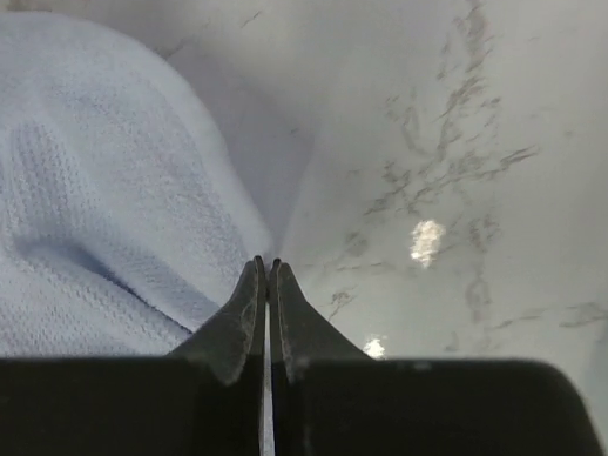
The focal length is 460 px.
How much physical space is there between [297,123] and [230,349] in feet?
0.57

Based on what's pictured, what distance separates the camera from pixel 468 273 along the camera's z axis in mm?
236

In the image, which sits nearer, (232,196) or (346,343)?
(346,343)

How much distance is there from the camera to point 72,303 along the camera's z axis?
262 mm

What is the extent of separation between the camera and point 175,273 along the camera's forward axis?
23.7 centimetres

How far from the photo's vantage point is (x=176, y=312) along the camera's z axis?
0.25 metres

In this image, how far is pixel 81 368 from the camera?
3.3cm

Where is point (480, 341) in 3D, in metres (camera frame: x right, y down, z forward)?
(0.090, 0.057, 0.241)

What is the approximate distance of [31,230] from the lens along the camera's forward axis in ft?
0.85

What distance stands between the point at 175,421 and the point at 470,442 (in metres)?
0.02

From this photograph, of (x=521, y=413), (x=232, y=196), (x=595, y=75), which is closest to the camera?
(x=521, y=413)

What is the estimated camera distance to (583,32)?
0.683 ft

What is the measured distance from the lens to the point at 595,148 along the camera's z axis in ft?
0.71

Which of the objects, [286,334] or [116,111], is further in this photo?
[116,111]

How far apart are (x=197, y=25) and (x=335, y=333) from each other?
0.20 m

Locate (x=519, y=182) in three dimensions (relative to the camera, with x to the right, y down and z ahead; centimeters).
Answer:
(10.3, -2.2, 22.4)

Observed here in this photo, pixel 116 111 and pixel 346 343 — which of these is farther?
pixel 116 111

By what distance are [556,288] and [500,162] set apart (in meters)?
0.07

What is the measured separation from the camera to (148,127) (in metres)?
0.20

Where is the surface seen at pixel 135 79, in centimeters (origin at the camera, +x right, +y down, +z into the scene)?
(-7.5, -6.6, 19.6)

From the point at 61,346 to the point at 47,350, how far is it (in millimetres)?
10

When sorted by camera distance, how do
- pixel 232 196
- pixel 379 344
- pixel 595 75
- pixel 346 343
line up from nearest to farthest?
pixel 346 343
pixel 232 196
pixel 595 75
pixel 379 344

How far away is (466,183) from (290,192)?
8.8 cm
